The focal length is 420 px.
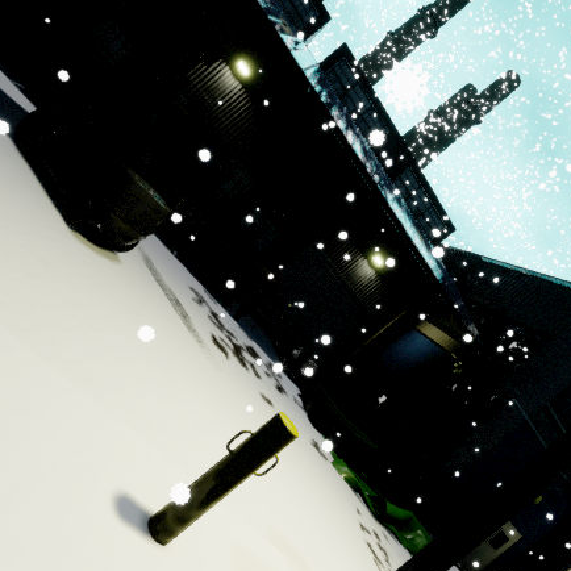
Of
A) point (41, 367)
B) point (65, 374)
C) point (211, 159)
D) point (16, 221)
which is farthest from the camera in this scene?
point (211, 159)

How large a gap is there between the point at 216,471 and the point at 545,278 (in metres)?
18.0

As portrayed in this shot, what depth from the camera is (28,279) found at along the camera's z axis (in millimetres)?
4161

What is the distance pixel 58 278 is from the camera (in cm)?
476

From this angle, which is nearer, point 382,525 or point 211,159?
point 382,525

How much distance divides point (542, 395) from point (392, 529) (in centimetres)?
753

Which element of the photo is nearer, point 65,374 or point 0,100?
point 65,374

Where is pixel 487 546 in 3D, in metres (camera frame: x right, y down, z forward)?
(7.65, 9.89, 15.16)

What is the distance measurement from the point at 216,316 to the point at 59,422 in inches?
298

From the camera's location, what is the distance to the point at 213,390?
6360mm

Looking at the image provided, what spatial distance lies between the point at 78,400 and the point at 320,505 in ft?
16.2

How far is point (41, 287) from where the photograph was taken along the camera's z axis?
14.0 ft

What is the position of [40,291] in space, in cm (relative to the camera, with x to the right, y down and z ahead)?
(-238, 7, 421)

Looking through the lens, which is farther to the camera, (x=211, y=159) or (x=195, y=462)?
(x=211, y=159)

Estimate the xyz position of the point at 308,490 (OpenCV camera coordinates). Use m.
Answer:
(0.39, 3.37, 6.76)

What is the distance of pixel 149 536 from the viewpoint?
2760 mm

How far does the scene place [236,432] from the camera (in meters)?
5.87

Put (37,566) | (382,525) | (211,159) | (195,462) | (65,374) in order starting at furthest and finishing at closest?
(211,159)
(382,525)
(195,462)
(65,374)
(37,566)

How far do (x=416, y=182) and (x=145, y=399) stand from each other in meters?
20.5

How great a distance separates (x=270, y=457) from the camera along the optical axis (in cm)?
279

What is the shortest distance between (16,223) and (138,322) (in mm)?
1825

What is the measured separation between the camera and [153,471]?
3.31m

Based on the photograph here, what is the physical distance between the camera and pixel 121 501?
2.79 m
